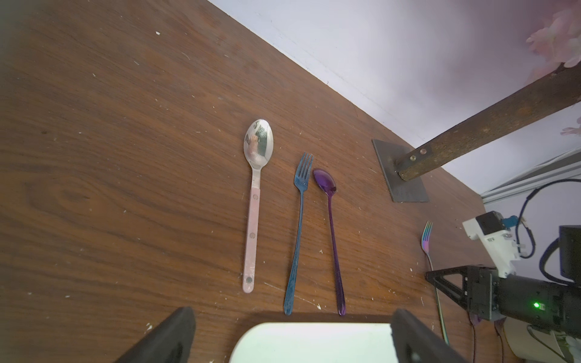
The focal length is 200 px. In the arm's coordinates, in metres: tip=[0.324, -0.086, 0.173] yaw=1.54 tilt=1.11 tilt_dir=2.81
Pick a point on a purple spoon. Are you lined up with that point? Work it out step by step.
Purple spoon: pixel (323, 178)
Where the gripper would land, going straight down: (214, 324)
Gap right in the picture ≈ 0.136 m
Gap up in the picture ≈ 0.200 m
Picture right, in the arm's axes = (cos(yaw), sin(yaw)) = (cos(1.54), sin(1.54)) = (0.031, 1.000)
Picture up, in the arm's axes = (-sin(yaw), cos(yaw)) = (-1.000, 0.031)
Move = gap right * picture right + gap up * picture up = 0.136 * (0.031, 1.000) + 0.200 * (-1.000, 0.031) = (-0.196, 0.142) m
Target = tip + move = (0.324, -0.086) + (-0.196, 0.142) = (0.128, 0.056) m
Distance to move = sqrt((-0.196)^2 + 0.142^2) = 0.242 m
Lined up (within 0.02 m)? 0.242 >= 0.02, so no
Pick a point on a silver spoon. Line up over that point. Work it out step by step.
Silver spoon: pixel (259, 141)
Where the gripper would land, going straight down: (214, 324)
Gap right in the picture ≈ 0.013 m
Gap up in the picture ≈ 0.213 m
Picture right, in the arm's axes = (cos(yaw), sin(yaw)) = (cos(1.54), sin(1.54)) = (0.031, 1.000)
Picture up, in the arm's axes = (-sin(yaw), cos(yaw)) = (-1.000, 0.031)
Move = gap right * picture right + gap up * picture up = 0.013 * (0.031, 1.000) + 0.213 * (-1.000, 0.031) = (-0.213, 0.020) m
Target = tip + move = (0.324, -0.086) + (-0.213, 0.020) = (0.111, -0.066) m
Distance to move = sqrt((-0.213)^2 + 0.020^2) = 0.214 m
Lined up already (within 0.02 m)? 0.214 >= 0.02, so no
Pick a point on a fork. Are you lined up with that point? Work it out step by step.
Fork: pixel (303, 169)
Where the gripper would land, going straight down: (214, 324)
Gap right in the picture ≈ 0.101 m
Gap up in the picture ≈ 0.209 m
Picture right, in the arm's axes = (cos(yaw), sin(yaw)) = (cos(1.54), sin(1.54)) = (0.031, 1.000)
Picture up, in the arm's axes = (-sin(yaw), cos(yaw)) = (-1.000, 0.031)
Move = gap right * picture right + gap up * picture up = 0.101 * (0.031, 1.000) + 0.209 * (-1.000, 0.031) = (-0.206, 0.107) m
Target = tip + move = (0.324, -0.086) + (-0.206, 0.107) = (0.118, 0.021) m
Distance to move = sqrt((-0.206)^2 + 0.107^2) = 0.232 m
Lined up (within 0.02 m)? 0.232 >= 0.02, so no
